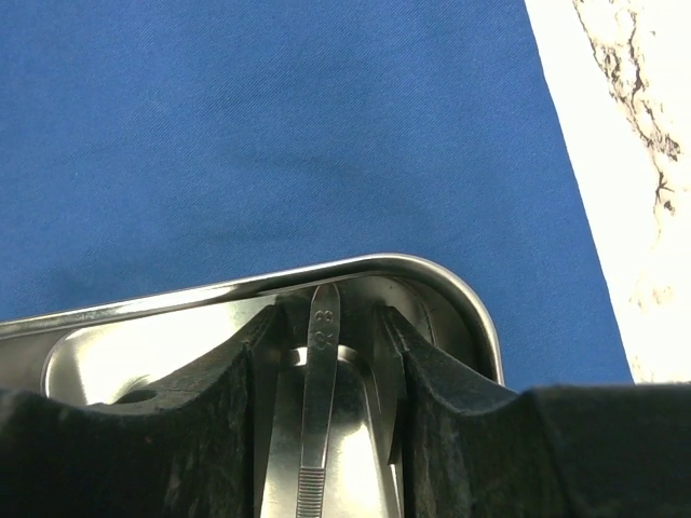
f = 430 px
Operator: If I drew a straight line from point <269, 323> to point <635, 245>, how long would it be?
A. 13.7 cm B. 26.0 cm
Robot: A. 13.7 cm
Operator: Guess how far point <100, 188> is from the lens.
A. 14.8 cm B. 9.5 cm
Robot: A. 14.8 cm
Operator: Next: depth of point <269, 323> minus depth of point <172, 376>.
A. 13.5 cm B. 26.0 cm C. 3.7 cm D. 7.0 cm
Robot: C. 3.7 cm
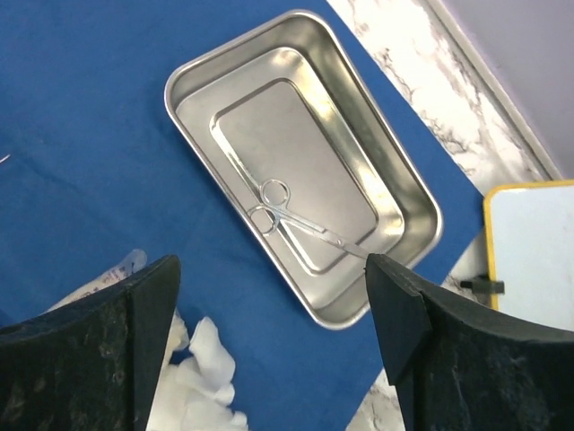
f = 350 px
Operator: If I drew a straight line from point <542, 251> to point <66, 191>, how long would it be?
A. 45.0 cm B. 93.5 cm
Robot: A. 45.0 cm
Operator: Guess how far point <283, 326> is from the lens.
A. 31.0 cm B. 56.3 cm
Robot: A. 31.0 cm
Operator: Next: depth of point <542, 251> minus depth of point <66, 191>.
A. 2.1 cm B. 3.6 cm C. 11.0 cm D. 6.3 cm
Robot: C. 11.0 cm
